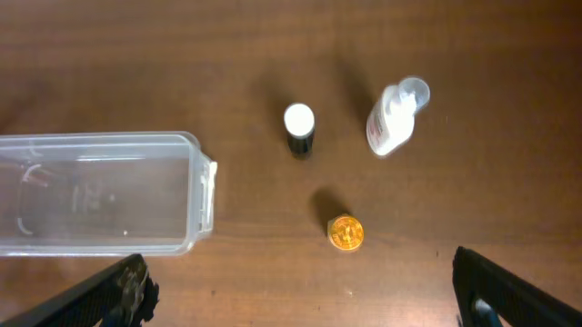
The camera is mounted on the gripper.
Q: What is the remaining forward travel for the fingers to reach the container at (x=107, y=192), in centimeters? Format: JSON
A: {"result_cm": 29.3}
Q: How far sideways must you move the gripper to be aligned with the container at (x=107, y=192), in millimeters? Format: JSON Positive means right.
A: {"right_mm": -263}
